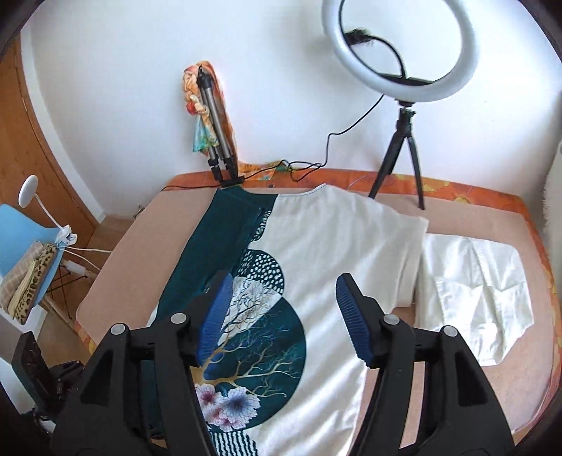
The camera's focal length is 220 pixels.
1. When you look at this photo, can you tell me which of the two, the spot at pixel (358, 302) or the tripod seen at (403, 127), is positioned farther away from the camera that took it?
the tripod seen at (403, 127)
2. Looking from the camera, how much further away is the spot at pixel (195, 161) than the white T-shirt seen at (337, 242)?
~11.6 inches
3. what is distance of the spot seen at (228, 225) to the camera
~18.1 inches
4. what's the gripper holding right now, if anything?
nothing, it's empty
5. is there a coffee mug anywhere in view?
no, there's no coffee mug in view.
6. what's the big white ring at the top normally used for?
lighting up a scene
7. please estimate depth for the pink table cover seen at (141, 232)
~21.0 inches
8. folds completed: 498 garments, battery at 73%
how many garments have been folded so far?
498 garments have been folded so far.
